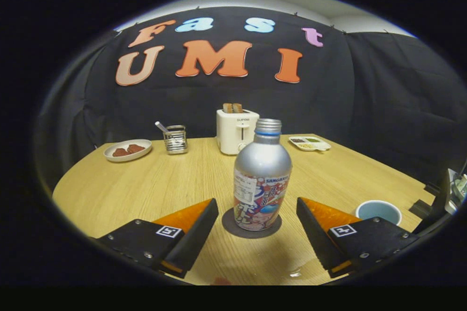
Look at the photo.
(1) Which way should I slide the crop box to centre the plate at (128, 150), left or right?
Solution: Left
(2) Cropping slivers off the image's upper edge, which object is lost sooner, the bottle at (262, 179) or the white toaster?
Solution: The white toaster
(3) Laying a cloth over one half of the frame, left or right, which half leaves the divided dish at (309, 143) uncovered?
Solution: Left
